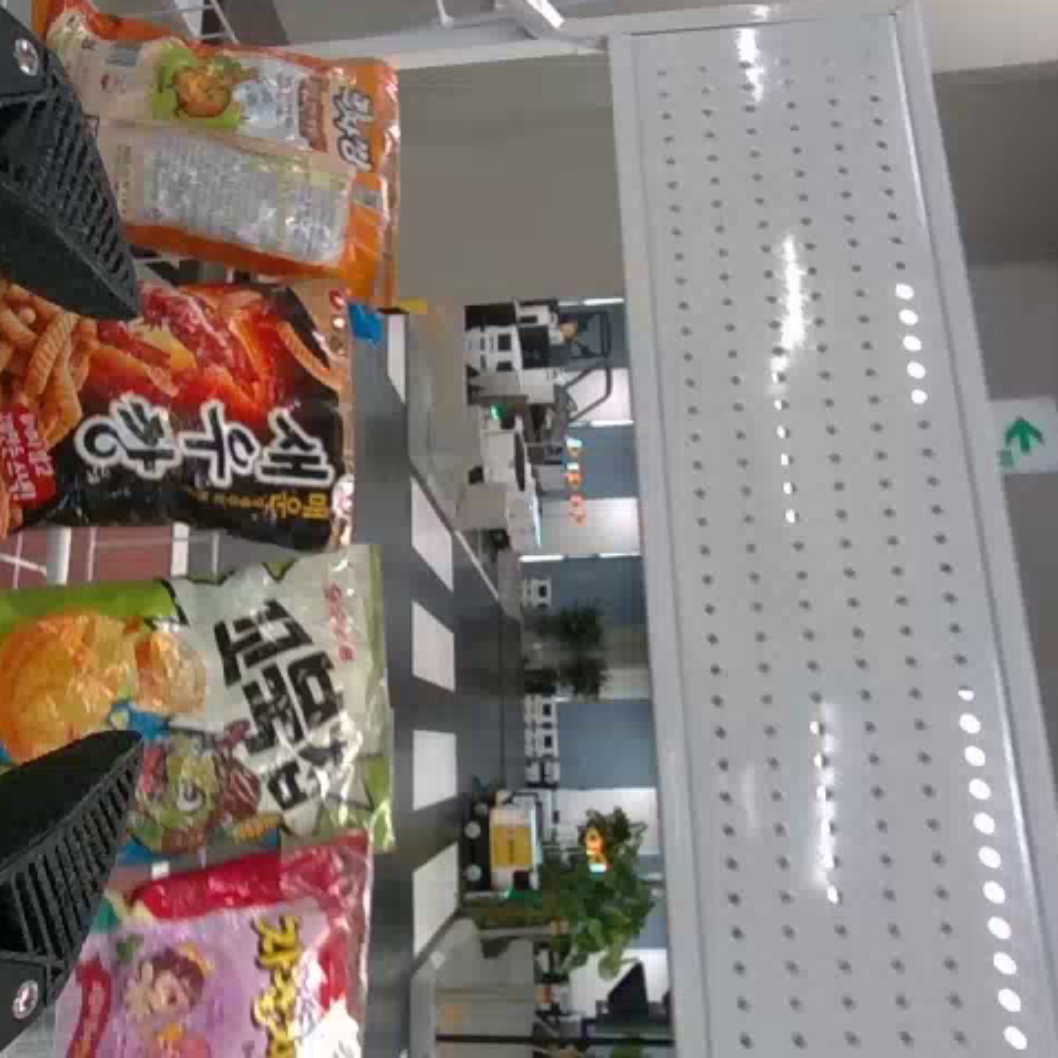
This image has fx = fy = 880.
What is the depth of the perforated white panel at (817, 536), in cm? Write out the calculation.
Real span ≈ 18.8 cm
Edges: (644, 548), (1009, 523)
Apparent span = √((1009 - 644)² + (548 - 523)²) = 366 px
Depth = focal length × real span / apparent span = 880 × 18.8 / 366 = 45.2 cm
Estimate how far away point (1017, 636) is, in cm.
43.8
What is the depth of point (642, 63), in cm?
53.9
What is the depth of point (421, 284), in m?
2.468
